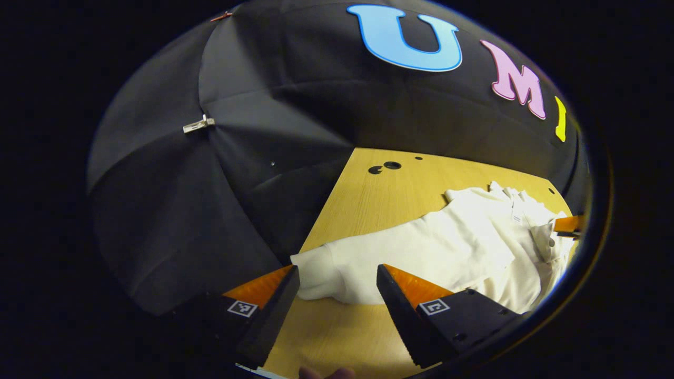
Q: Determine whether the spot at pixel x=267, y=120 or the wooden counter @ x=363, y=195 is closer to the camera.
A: The nearer to the camera, of the spot at pixel x=267, y=120 and the wooden counter @ x=363, y=195, is the wooden counter @ x=363, y=195.
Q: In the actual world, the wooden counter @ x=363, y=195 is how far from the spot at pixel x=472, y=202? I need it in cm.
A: Going straight from the wooden counter @ x=363, y=195 to the spot at pixel x=472, y=202 covers 25.8 centimeters.
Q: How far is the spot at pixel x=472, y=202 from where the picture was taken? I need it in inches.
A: Looking through the camera, the spot at pixel x=472, y=202 is about 11.2 inches away.
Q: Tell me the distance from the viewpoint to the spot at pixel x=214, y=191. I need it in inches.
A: The camera sees the spot at pixel x=214, y=191 at a depth of 15.6 inches.
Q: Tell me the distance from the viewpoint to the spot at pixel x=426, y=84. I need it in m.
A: Along the camera's viewing axis, the spot at pixel x=426, y=84 is 0.323 meters out.
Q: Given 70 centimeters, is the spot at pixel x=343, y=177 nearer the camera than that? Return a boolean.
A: True
